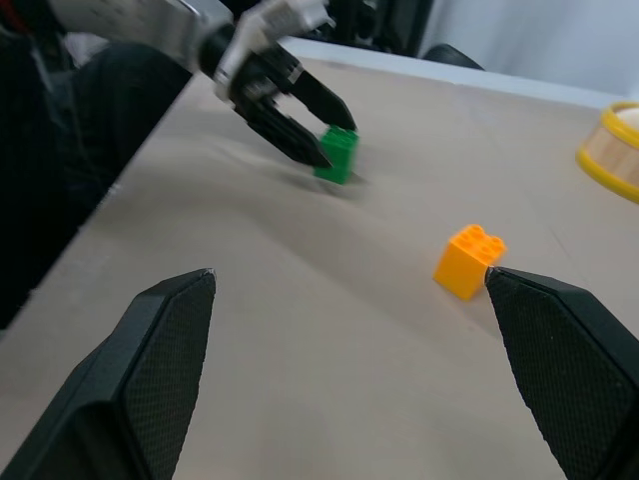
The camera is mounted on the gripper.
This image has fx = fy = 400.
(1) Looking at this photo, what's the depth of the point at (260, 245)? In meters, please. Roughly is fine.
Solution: 0.29 meters or so.
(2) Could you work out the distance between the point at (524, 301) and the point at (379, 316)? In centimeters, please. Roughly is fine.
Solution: Roughly 17 centimeters.
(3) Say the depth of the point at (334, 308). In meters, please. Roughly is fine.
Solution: Roughly 0.25 meters.
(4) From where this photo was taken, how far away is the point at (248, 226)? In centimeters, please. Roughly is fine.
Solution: 30 centimeters, roughly.
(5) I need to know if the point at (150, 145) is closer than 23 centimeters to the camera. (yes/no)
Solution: no
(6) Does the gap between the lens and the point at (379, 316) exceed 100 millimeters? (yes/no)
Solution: yes
